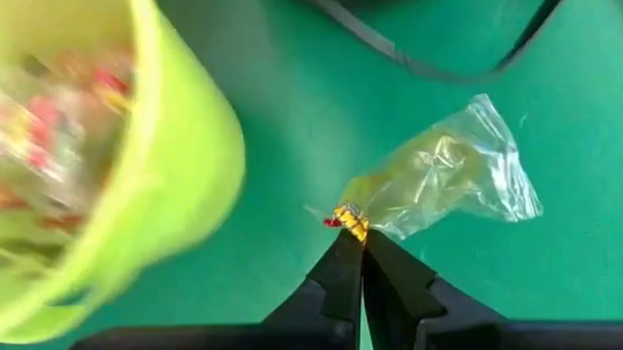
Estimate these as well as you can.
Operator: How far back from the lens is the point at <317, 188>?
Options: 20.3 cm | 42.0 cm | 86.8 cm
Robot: 20.3 cm
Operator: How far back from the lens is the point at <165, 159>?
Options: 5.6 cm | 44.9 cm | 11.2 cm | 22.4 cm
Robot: 11.2 cm
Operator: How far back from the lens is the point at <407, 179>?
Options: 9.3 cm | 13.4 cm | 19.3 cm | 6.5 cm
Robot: 13.4 cm
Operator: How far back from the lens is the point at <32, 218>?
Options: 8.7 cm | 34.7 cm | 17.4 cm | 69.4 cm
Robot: 17.4 cm
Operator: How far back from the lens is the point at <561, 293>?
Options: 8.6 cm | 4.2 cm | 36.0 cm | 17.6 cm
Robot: 17.6 cm
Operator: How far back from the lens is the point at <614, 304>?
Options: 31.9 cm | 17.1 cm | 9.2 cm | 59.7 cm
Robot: 17.1 cm
